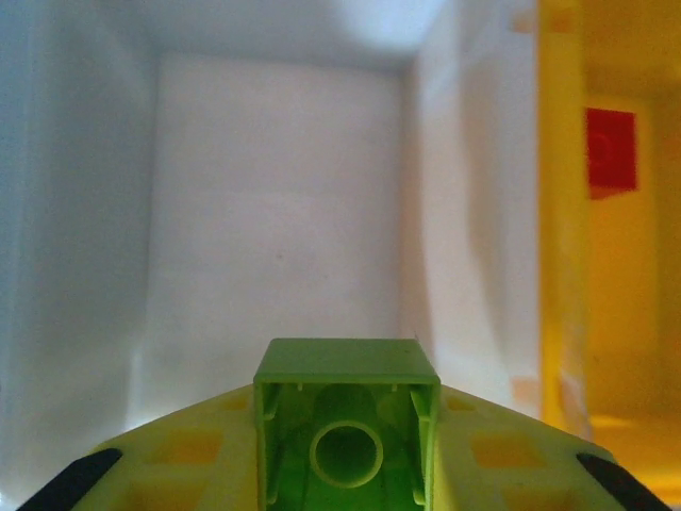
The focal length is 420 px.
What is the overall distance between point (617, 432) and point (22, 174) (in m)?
0.215

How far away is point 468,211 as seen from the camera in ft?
0.425

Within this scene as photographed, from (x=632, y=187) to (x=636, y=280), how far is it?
0.049 metres

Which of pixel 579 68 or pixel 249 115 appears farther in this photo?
pixel 249 115

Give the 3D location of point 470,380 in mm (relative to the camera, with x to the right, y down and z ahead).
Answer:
(39, 37, 122)

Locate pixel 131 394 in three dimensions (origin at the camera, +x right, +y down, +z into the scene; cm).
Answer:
(-7.5, 5.0, 14.8)

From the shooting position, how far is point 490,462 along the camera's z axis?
0.204 feet

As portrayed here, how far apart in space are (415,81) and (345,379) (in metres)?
0.128

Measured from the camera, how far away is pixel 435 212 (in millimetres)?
149

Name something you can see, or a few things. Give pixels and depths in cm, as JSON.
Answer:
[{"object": "white bin", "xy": [277, 213], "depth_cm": 16.4}, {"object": "yellow bin", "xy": [555, 213], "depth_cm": 9.7}]

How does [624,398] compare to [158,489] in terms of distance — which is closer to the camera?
[158,489]

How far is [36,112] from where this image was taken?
0.283 feet

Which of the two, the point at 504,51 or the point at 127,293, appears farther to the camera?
the point at 127,293

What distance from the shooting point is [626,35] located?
0.489 ft

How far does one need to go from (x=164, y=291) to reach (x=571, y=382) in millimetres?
135

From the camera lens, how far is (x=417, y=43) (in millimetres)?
154

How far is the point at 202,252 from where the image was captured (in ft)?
0.519

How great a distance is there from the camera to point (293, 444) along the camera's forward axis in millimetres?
82
